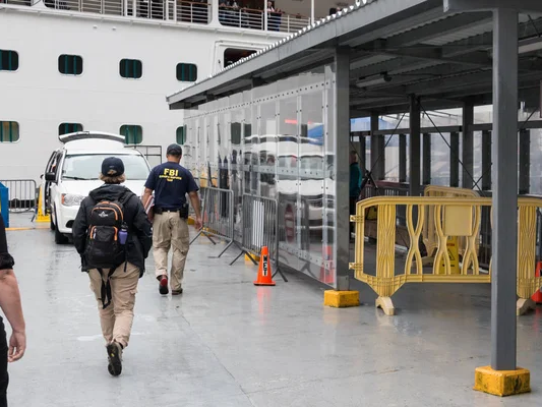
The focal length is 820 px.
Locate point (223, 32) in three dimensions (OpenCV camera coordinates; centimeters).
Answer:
(-170, -610, 2906)

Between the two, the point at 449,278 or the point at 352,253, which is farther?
the point at 352,253

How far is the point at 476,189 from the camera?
1540cm

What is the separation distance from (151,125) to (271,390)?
22293mm

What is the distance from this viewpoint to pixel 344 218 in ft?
32.8

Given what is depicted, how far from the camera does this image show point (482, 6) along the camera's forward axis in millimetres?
6254

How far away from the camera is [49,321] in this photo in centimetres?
915

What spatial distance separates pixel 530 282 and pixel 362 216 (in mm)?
2117

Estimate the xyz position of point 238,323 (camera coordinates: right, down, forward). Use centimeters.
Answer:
(-36, 133, 906)

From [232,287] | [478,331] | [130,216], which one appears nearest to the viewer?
[130,216]

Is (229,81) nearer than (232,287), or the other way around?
(232,287)

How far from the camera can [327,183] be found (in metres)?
10.3

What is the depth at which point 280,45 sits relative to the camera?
439 inches

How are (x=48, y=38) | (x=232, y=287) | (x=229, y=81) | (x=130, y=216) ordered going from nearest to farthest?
(x=130, y=216), (x=232, y=287), (x=229, y=81), (x=48, y=38)

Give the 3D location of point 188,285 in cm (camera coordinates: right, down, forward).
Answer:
(-118, 117, 1167)

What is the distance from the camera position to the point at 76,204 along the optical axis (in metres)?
16.1

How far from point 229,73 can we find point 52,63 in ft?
44.0

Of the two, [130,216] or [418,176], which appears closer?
[130,216]

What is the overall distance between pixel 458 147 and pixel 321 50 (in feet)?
23.2

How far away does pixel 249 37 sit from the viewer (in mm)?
29916

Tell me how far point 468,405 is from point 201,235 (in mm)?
12900

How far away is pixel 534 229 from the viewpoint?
31.3 ft

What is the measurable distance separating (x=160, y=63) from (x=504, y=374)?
23.0 metres
